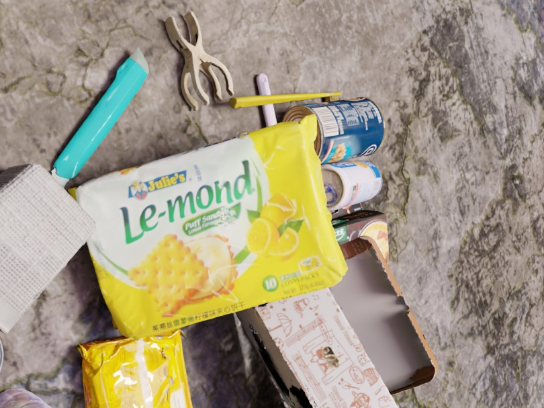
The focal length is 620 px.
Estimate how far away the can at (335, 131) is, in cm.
75.0
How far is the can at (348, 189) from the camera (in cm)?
74.4
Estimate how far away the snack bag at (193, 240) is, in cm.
58.4
